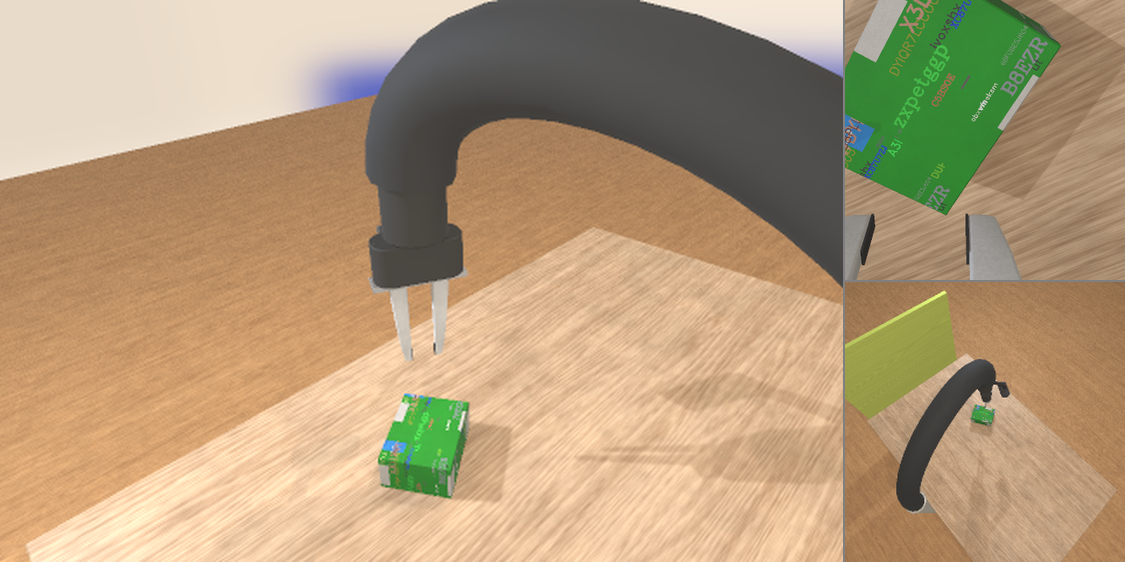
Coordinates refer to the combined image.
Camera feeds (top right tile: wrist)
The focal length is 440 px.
[request] Find the distance between the box and the camera. Roughly is fine.
[reply] roughly 20 cm
